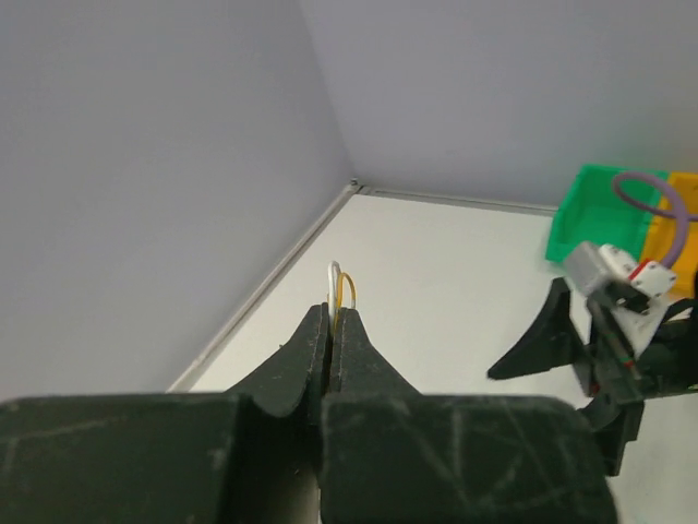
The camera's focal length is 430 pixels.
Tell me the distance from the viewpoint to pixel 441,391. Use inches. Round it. About 23in.
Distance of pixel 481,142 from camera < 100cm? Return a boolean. True
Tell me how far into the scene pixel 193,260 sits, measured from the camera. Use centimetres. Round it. About 71cm.
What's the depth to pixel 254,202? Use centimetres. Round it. About 80cm.
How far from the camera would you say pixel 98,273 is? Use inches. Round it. About 23in.
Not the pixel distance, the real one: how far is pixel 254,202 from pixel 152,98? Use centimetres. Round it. About 25cm.
